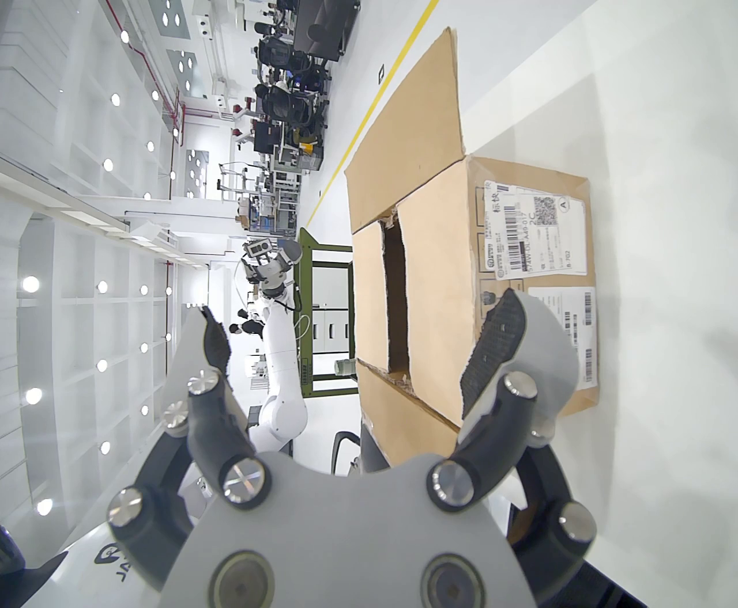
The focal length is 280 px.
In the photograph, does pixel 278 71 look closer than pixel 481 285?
No

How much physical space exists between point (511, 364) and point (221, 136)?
761.1 centimetres

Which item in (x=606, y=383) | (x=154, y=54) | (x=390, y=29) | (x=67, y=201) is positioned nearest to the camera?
(x=606, y=383)

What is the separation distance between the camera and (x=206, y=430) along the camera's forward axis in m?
0.065

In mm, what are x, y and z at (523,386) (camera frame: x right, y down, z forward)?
(43, 24, 69)

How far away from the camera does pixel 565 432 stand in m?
0.300

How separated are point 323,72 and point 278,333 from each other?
4.799m

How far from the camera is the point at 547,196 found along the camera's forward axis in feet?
0.811

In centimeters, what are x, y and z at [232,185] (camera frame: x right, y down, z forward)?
(-278.3, -239.8, 600.8)

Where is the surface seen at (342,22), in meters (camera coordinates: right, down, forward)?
(-0.176, -3.247, 3.064)

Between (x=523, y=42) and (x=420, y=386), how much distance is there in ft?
4.820

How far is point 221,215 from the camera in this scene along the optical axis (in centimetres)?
552.6

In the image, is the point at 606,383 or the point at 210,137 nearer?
the point at 606,383

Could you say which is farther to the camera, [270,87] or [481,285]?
[270,87]

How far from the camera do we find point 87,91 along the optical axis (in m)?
3.667

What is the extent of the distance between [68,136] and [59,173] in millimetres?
517

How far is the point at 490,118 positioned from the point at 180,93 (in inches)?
311.96

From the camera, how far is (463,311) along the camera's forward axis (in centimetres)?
23.1

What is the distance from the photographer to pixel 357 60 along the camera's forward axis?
3053mm

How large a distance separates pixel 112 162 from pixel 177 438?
6495mm

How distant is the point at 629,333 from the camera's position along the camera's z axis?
0.239 m

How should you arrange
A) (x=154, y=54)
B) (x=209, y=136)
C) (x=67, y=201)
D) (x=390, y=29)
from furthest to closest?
(x=209, y=136)
(x=154, y=54)
(x=67, y=201)
(x=390, y=29)

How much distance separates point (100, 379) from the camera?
180.26 inches
